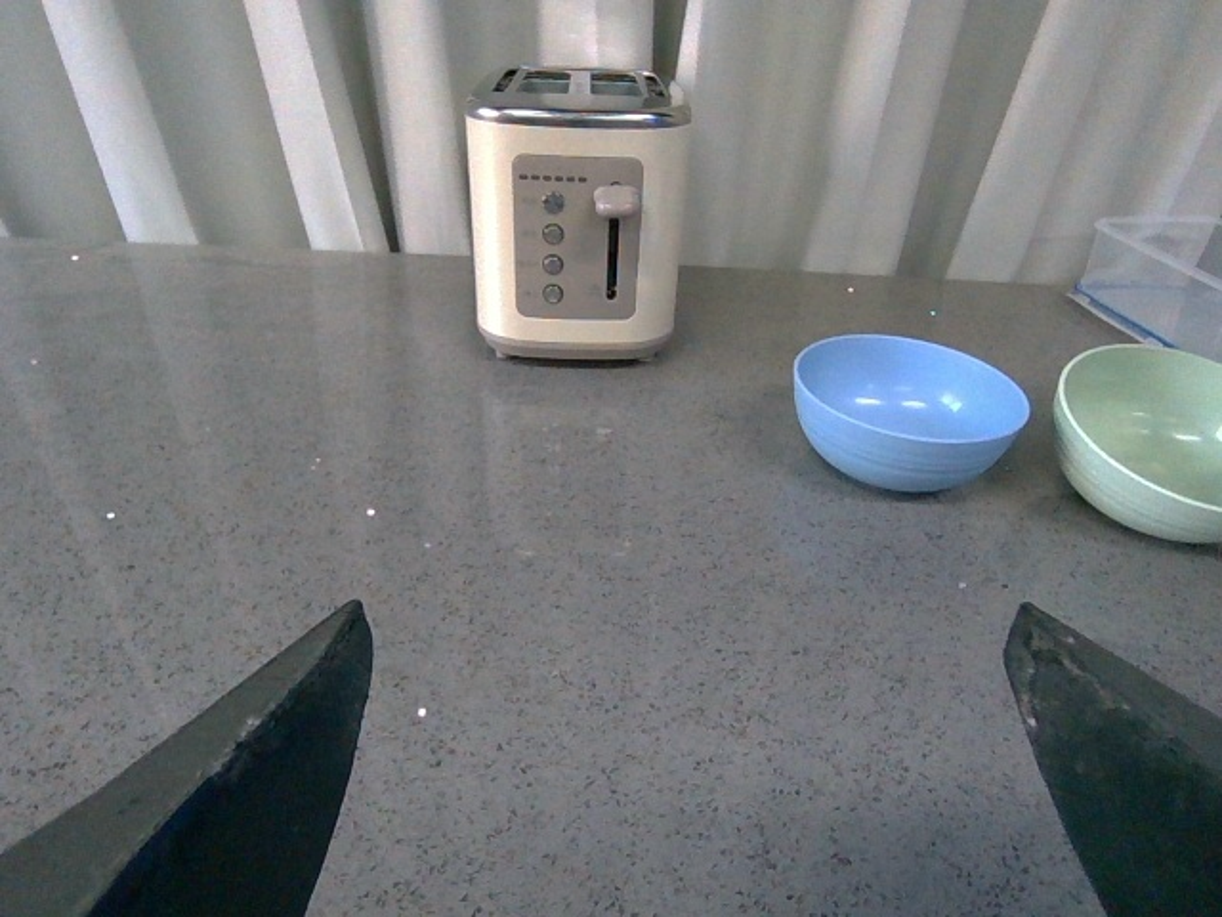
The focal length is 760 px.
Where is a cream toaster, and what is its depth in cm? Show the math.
Pixel: (573, 211)
Endpoints: (472, 211), (680, 215)
Apparent size = √((680 − 472)² + (215 − 211)²) = 208 px
True size ≈ 14.1 cm
Depth = focal length × true size / apparent size = 760 × 14.1 / 208 = 51.5 cm
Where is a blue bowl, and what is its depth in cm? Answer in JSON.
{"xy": [909, 411], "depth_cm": 50.4}
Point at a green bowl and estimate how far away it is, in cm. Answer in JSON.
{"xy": [1150, 440], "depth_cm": 48.6}
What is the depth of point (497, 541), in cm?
39.9
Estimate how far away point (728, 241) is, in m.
0.772
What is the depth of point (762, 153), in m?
0.735
